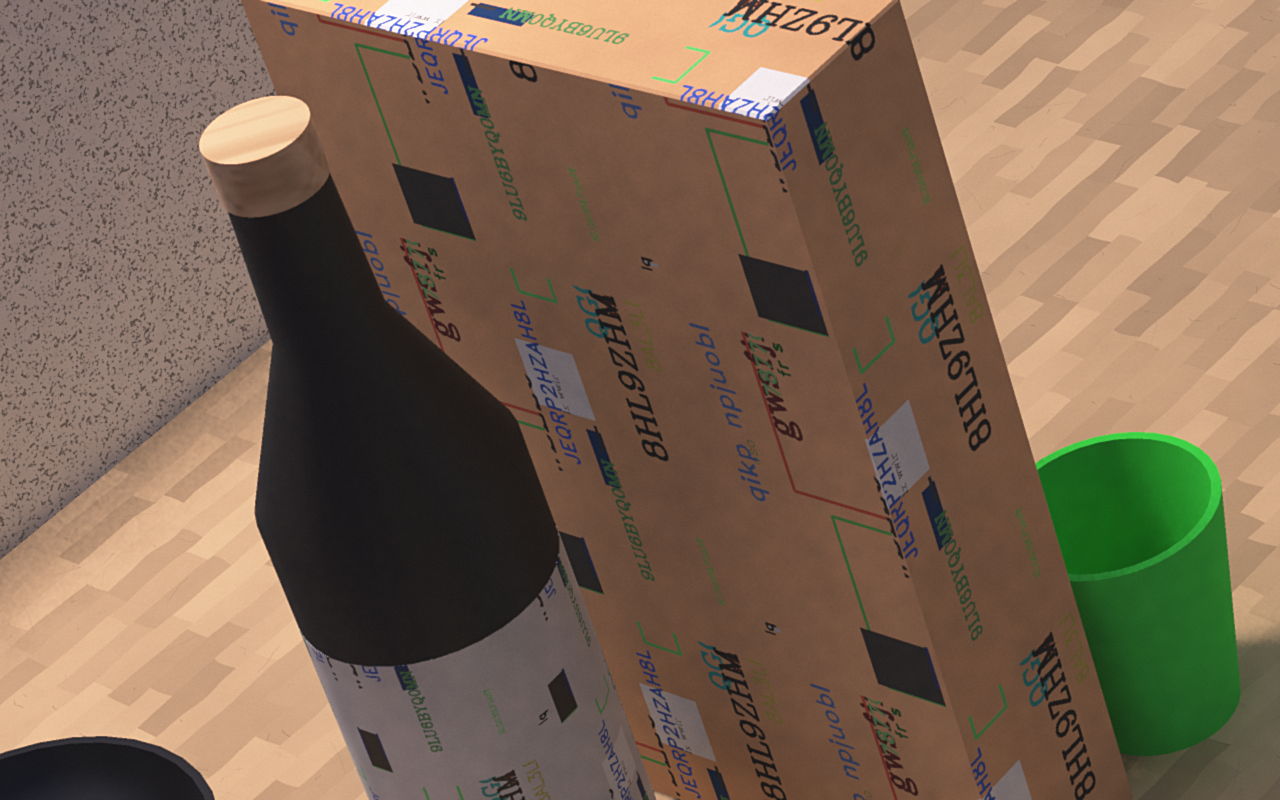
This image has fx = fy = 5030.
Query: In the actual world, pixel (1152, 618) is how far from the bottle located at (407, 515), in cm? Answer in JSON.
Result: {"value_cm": 23}
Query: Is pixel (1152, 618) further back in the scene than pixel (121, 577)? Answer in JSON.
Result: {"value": false}
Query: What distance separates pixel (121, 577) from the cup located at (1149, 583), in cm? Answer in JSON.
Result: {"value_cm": 41}
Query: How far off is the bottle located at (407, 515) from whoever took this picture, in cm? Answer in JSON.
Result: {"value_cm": 133}
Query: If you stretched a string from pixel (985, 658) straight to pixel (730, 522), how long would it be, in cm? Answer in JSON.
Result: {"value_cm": 8}
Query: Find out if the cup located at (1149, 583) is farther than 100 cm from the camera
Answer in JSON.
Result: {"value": true}
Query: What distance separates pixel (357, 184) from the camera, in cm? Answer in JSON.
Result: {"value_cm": 142}
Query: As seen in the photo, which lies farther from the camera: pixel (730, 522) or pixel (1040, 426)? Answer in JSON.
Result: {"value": "pixel (1040, 426)"}
